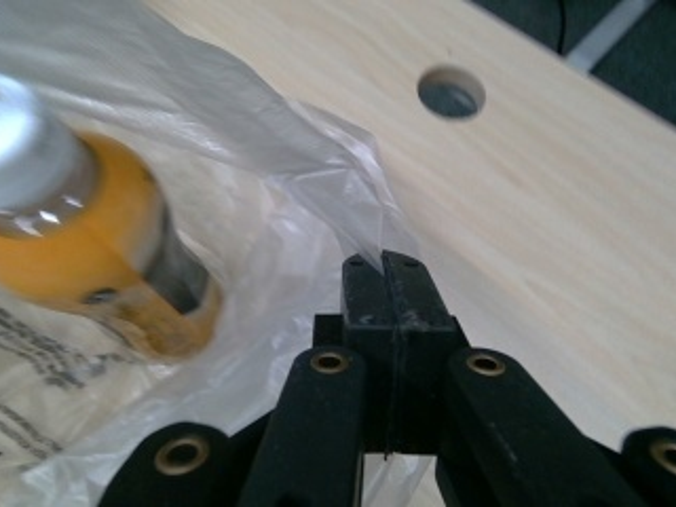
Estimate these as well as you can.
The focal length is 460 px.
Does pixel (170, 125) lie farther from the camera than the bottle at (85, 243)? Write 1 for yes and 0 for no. 1
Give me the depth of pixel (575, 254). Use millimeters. From the lens, pixel (575, 254) is about 287 millimeters away.
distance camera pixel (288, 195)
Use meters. Pixel (288, 195) lies at roughly 0.278 meters from the camera.
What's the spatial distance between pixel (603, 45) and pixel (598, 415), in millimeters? The straight-line distance between pixel (603, 45) and pixel (598, 415) is 1398 millimeters.
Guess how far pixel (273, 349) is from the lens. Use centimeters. The camera is separated from pixel (273, 349) by 24.5 centimeters.
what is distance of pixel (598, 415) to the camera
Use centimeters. Pixel (598, 415) has a depth from the camera of 25.1 centimeters.
